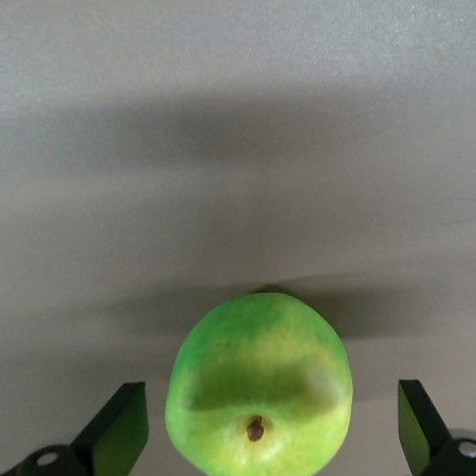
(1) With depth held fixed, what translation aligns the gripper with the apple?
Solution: left: 0.5 centimeters, down: 0.4 centimeters
